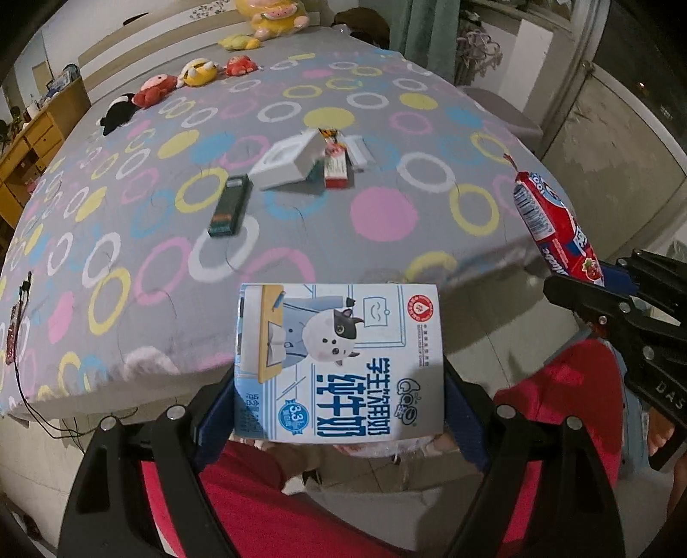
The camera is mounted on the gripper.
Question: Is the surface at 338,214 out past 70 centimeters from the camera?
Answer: No.

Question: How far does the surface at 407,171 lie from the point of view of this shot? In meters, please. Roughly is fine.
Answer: 0.40

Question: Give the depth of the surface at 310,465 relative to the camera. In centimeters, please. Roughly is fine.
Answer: 56

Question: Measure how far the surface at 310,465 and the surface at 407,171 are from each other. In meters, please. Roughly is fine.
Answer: 0.69

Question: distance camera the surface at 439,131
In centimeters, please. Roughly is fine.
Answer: 48

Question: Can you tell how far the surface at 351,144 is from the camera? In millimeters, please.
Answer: 415

